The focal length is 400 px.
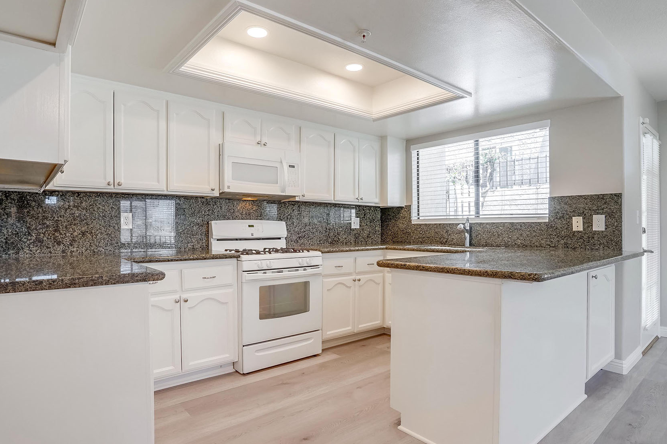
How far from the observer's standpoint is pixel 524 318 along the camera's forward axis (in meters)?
1.85

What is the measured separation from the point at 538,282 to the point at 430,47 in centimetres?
134

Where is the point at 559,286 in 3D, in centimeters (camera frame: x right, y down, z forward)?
(118, 34, 213)

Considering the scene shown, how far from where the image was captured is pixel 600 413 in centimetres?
234

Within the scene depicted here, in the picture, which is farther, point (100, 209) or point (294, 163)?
point (294, 163)

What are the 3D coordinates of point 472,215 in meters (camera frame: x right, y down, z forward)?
(1.38, -0.06, 4.01)

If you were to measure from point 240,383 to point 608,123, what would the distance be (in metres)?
3.33

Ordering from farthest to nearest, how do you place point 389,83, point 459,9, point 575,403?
point 389,83
point 575,403
point 459,9

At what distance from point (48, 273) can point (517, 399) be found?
2.05 meters

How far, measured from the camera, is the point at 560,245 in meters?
3.38

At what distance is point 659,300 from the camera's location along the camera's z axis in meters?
3.91

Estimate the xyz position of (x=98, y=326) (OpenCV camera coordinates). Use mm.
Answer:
(-874, 389, 1463)

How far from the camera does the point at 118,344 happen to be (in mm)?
1500

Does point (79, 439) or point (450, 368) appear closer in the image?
point (79, 439)

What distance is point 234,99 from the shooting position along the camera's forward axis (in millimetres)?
3034

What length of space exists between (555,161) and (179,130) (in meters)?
3.04

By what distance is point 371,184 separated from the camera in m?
4.29

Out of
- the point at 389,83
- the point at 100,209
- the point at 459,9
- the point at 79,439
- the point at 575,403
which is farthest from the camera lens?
the point at 389,83

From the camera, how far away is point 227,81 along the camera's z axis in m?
2.63

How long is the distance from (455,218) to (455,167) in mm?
524

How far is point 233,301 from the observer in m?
2.92

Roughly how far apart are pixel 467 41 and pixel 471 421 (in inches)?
74.1

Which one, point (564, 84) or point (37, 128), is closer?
point (37, 128)
